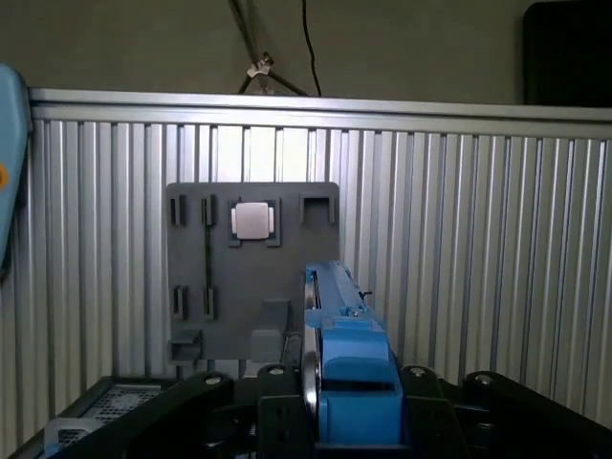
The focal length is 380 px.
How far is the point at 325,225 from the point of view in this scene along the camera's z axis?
0.453 m

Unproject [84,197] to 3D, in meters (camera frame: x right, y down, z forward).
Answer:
(-0.267, -0.044, 0.452)

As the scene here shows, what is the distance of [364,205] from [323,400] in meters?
0.370

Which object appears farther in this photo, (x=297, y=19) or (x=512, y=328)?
(x=297, y=19)

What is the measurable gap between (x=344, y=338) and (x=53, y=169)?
473mm

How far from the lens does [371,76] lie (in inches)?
46.85

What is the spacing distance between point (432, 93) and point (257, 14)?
0.604 metres

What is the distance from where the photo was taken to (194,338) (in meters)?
0.438

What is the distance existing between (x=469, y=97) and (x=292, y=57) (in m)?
0.580

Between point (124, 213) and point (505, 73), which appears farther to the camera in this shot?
point (505, 73)

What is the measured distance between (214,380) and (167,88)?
125.5 centimetres

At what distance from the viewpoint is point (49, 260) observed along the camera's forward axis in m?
0.456

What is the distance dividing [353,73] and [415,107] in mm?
820

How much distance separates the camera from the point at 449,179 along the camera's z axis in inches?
18.00

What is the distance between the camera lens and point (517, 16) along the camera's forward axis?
3.944 ft

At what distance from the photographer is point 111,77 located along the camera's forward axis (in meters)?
1.180

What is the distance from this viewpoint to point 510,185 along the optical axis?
459 mm

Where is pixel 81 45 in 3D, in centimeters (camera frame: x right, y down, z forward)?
(-70.8, -59.5, 117.7)

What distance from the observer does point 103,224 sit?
453 mm

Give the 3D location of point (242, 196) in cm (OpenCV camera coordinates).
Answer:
(-7.5, -4.4, 44.5)

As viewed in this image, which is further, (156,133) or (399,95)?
(399,95)
